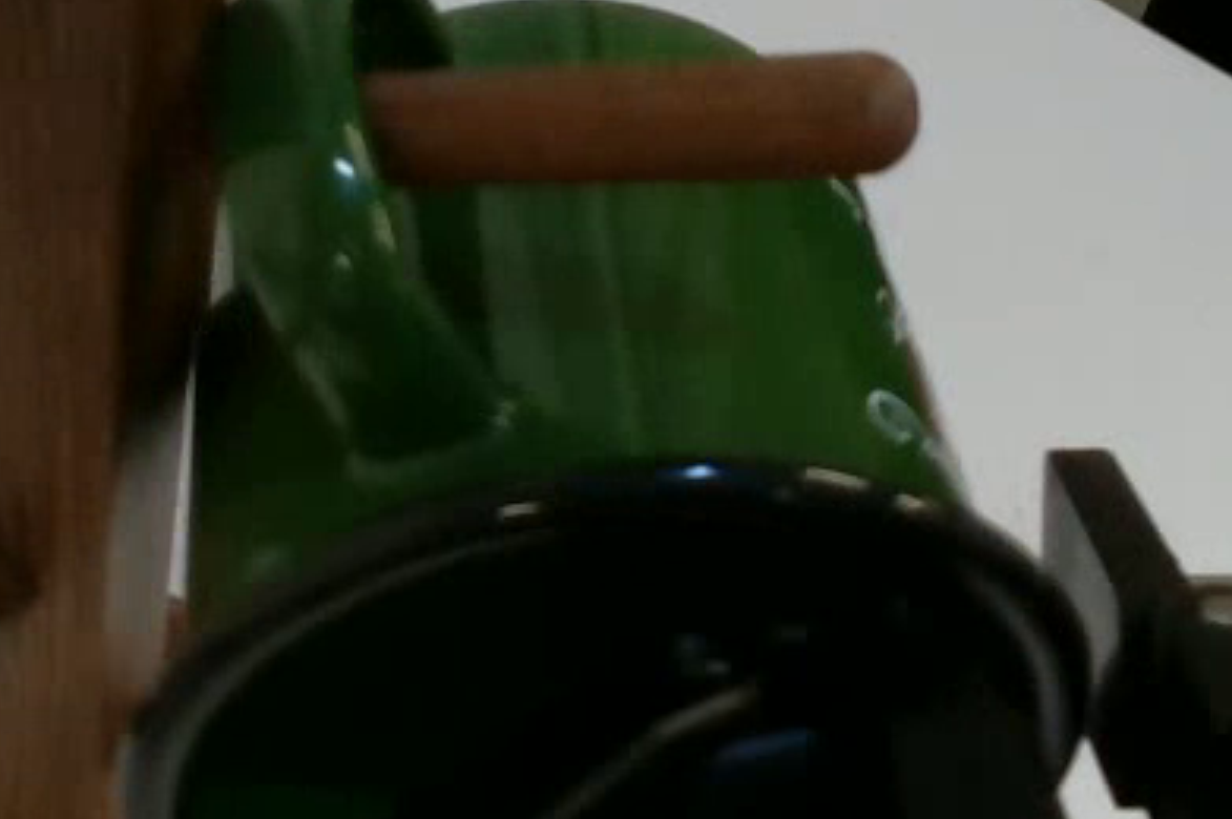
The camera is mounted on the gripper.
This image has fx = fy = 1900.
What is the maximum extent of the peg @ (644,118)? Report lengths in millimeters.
Looks like 42 mm.
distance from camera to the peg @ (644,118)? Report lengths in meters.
That's 0.140 m.
